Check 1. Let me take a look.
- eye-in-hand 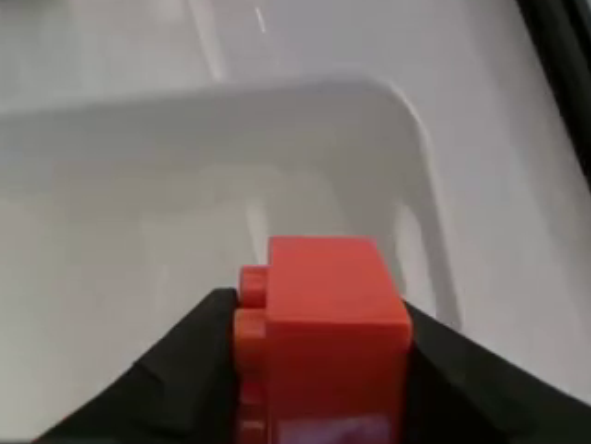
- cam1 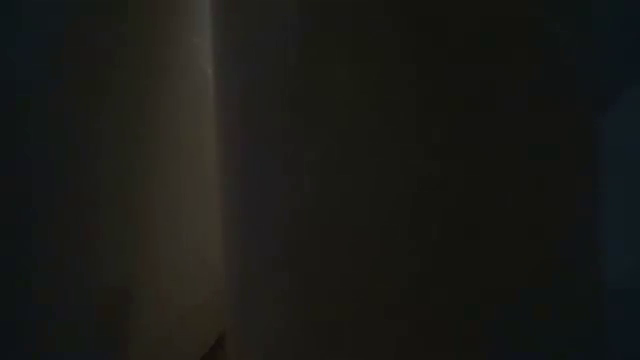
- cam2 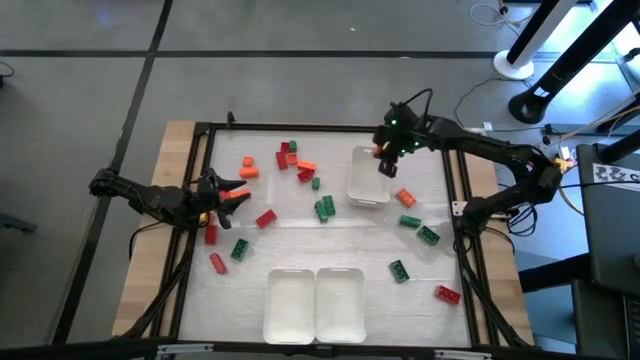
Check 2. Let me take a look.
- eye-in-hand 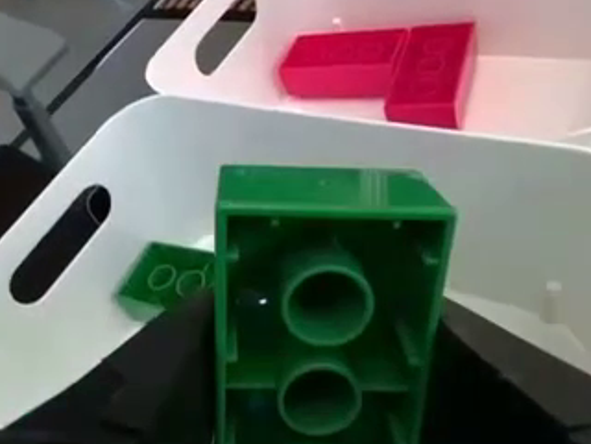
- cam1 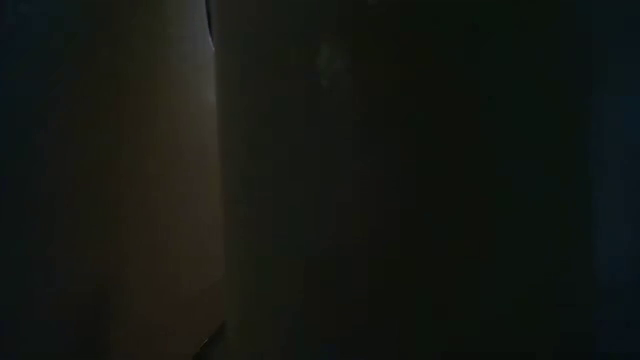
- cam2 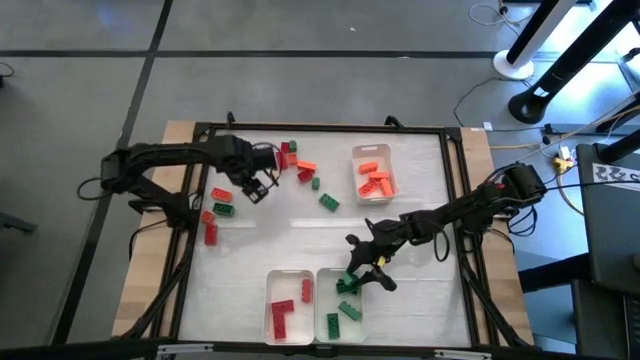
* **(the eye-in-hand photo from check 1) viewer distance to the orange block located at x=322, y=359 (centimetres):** 8.1
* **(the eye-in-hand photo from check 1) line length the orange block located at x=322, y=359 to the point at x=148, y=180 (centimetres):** 18.6
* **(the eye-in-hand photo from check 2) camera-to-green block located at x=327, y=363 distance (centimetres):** 8.2
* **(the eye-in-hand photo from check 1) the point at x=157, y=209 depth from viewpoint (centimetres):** 24.8
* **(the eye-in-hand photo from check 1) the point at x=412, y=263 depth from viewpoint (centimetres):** 24.5
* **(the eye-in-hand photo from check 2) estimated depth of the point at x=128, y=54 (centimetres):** 238.9
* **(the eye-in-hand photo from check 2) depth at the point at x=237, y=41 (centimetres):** 32.1
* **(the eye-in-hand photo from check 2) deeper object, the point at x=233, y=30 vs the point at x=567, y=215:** point at x=233, y=30
